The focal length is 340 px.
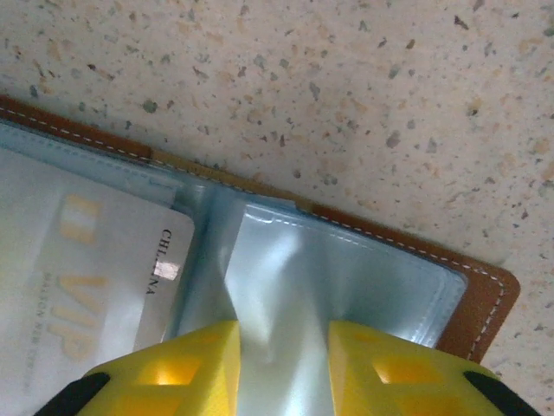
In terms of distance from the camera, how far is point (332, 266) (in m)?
0.084

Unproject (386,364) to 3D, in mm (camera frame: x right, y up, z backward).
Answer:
(23, -32, -71)

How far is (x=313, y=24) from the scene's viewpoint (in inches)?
3.17

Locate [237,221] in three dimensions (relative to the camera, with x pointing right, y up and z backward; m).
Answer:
(-0.010, -0.002, -0.080)

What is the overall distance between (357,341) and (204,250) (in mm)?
42

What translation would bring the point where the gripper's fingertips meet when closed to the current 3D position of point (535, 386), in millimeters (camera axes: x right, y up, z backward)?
(75, -18, -7)

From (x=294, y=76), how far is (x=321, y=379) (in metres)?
0.080

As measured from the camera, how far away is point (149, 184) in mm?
79

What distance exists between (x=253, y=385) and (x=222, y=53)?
0.088 m

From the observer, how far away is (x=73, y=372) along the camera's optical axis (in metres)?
0.091

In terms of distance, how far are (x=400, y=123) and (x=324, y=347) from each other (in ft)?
0.201

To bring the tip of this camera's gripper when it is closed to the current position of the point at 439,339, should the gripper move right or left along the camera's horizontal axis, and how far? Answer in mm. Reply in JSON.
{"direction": "right", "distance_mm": 42}

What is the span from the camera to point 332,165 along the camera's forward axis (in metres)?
0.088

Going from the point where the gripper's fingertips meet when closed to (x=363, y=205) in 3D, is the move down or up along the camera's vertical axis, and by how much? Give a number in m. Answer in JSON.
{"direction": "up", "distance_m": 0.036}

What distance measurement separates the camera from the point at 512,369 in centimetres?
9.9

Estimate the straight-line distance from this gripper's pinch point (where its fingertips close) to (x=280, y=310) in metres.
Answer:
0.011

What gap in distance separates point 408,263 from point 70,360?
0.304 feet

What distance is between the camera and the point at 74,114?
8.8 centimetres

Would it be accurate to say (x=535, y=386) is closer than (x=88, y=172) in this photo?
No

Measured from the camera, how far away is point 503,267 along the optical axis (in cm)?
9.2

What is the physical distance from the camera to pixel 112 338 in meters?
0.088

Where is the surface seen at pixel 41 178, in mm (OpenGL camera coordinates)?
(-56, 8, -80)

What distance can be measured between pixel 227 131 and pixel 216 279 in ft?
0.124
